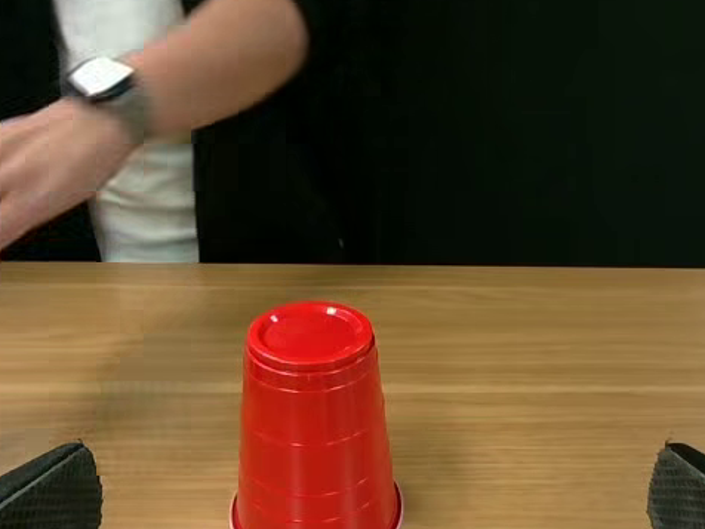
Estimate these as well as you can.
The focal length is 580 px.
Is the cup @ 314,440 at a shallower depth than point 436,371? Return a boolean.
True
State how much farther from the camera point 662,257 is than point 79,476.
Approximately 88.8 cm.
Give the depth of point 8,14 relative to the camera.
Approximately 59.0 cm.
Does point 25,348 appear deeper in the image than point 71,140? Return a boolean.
True
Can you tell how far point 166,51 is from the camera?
Approximately 44.0 cm.
